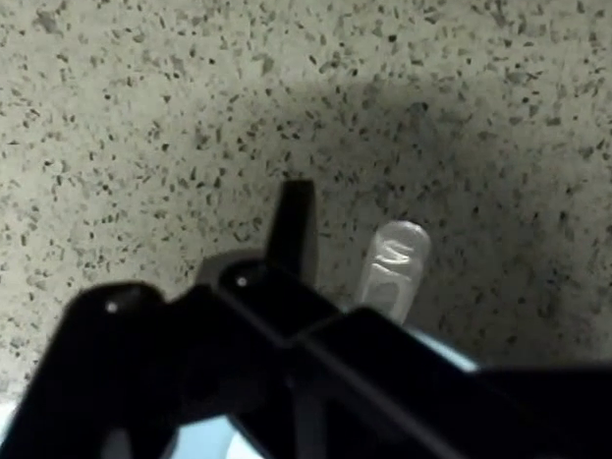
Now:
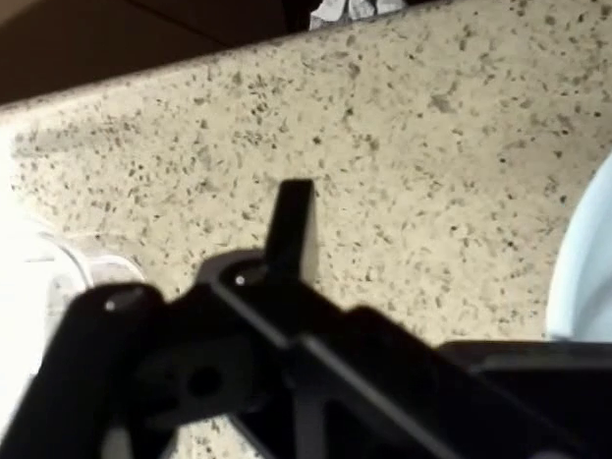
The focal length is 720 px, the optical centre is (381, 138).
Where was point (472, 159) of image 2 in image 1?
[74, 91]
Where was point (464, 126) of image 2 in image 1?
[69, 52]
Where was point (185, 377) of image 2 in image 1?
on the gripper
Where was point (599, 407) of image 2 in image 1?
on the gripper
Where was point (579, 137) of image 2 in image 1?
[189, 83]
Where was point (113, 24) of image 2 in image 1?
out of view
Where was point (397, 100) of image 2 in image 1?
out of view
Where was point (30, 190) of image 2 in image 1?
out of view
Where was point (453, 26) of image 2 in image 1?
out of view
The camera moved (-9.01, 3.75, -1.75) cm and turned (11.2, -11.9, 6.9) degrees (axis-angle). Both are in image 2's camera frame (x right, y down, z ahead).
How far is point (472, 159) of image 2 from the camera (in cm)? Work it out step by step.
Match in image 1: (74, 91)
Lens distortion: small
Corrected for the turn = (74, 91) rotated by (-11.2, 11.9, -6.9) degrees = (241, 258)
Disparity in x = 241 - 472 = -231 px
Pixels from centre = 241 - 381 = -140 px
Depth = (focal length * move right - pixels from centre * move ahead) / disparity = (720 * (-9.01) - (-140) * (-1.75)) / (-231) = (-6487.2 - 245) / (-231) = -6732.2 / (-231) = 29.1 cm
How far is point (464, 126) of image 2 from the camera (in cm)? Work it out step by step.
Match in image 1: (69, 52)
Lens distortion: small
Corrected for the turn = (69, 52) rotated by (-11.2, 11.9, -6.9) degrees = (235, 221)
Disparity in x = 235 - 464 = -229 px
Pixels from centre = 235 - 381 = -146 px
Depth = (focal length * move right - pixels from centre * move ahead) / disparity = (720 * (-9.01) - (-146) * (-1.75)) / (-229) = (-6487.2 - 255.5) / (-229) = -6742.7 / (-229) = 29.4 cm
